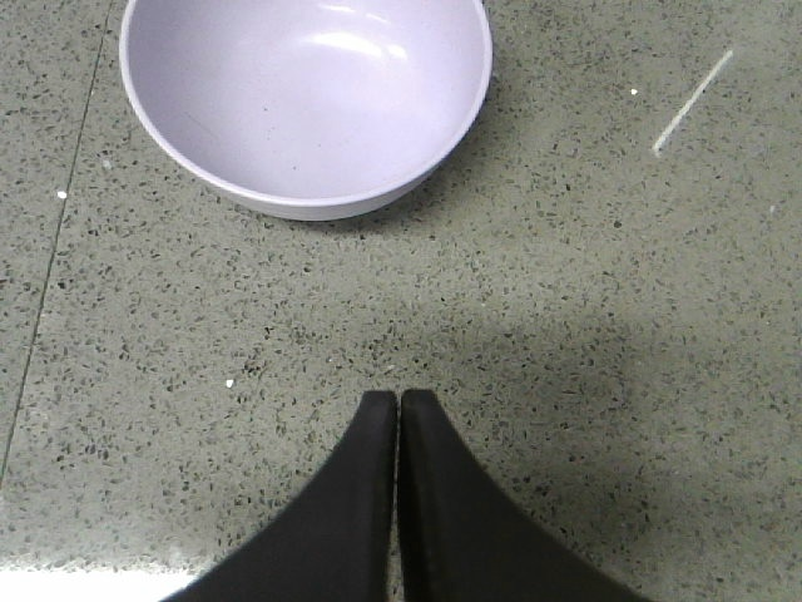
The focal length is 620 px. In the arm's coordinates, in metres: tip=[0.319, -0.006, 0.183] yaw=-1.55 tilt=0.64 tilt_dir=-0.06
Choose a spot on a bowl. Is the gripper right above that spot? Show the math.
Bowl: at (313, 109)
Where the gripper would land: (374, 442)
Gap right in the picture: about -0.030 m
Gap up in the picture: about 0.141 m
Picture right, in the arm's axes = (cos(yaw), sin(yaw)) = (cos(-1.55), sin(-1.55)) = (0.021, -1.000)
Picture up, in the arm's axes = (-sin(yaw), cos(yaw)) = (1.000, 0.021)
Move = gap right * picture right + gap up * picture up = -0.030 * (0.021, -1.000) + 0.141 * (1.000, 0.021) = (0.140, 0.033) m
Goal = tip + move = (0.319, -0.006) + (0.140, 0.033) = (0.459, 0.027) m
Distance to move = sqrt(0.140^2 + 0.033^2) = 0.144 m
Lined up (within 0.02 m)? 0.144 >= 0.02, so no
